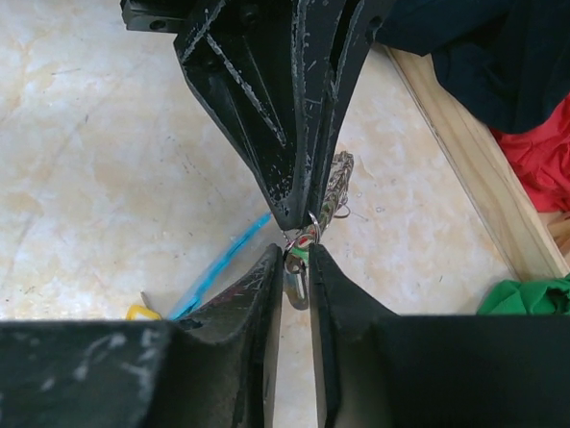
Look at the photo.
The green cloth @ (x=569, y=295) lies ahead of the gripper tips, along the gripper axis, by 7.5 centimetres.
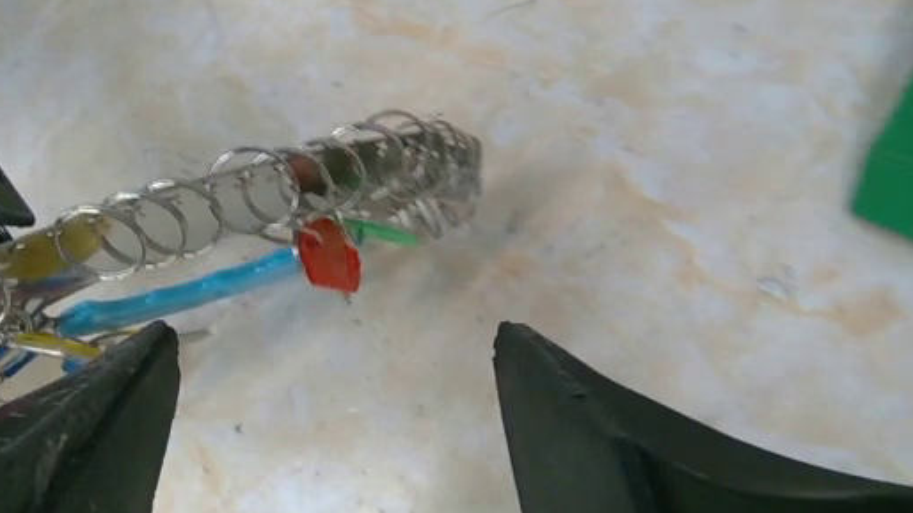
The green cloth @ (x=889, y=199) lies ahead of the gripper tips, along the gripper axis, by 6.6 centimetres.
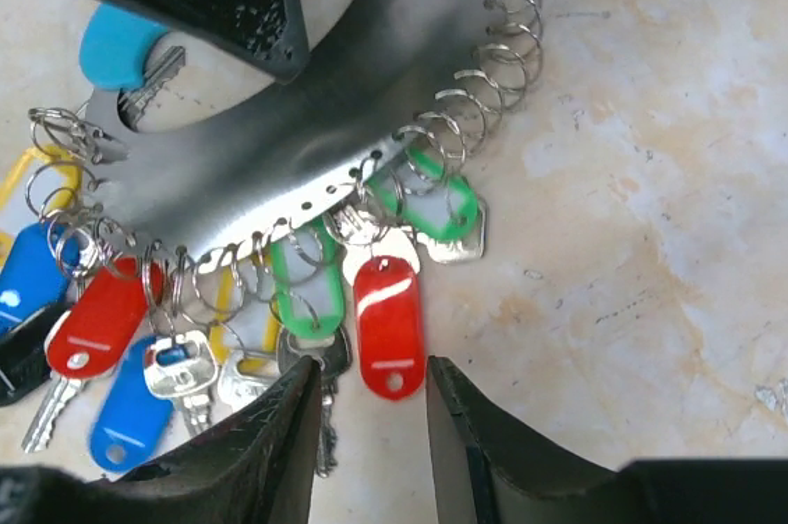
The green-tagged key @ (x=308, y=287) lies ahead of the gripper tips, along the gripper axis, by 4.2 centimetres.
